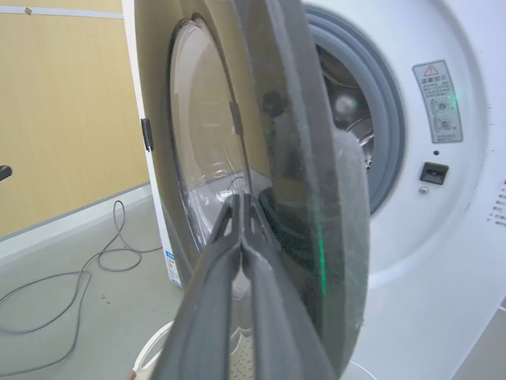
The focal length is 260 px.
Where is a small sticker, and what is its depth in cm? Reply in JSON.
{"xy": [434, 78], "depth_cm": 24.6}
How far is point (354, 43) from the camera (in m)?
0.273
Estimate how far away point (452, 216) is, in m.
0.269
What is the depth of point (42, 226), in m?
0.956
